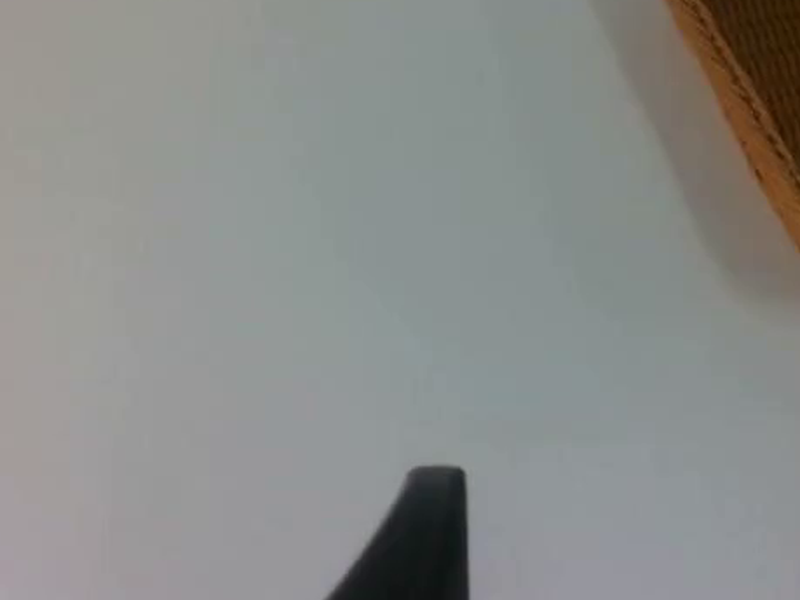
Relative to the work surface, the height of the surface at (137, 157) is 0.0 cm.
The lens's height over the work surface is 39.6 cm.
